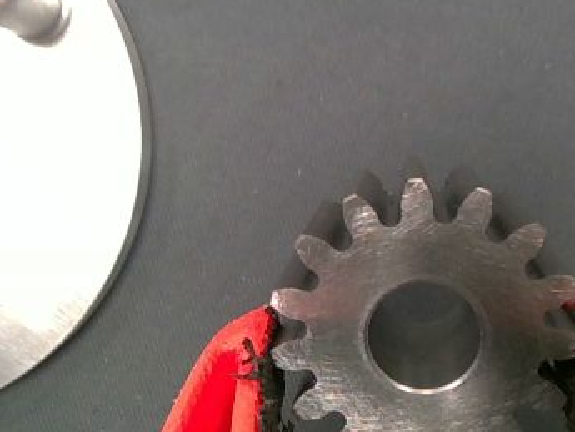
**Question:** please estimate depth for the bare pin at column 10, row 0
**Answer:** 132 millimetres

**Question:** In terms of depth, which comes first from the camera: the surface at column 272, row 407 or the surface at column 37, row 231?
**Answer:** The surface at column 272, row 407

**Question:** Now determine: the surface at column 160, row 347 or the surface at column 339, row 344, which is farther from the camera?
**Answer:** The surface at column 160, row 347

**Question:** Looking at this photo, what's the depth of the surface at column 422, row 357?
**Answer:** 90 millimetres

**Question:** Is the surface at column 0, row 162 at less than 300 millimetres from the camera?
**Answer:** Yes

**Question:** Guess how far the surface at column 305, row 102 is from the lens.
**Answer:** 156 millimetres

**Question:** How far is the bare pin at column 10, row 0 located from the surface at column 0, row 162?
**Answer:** 43 millimetres

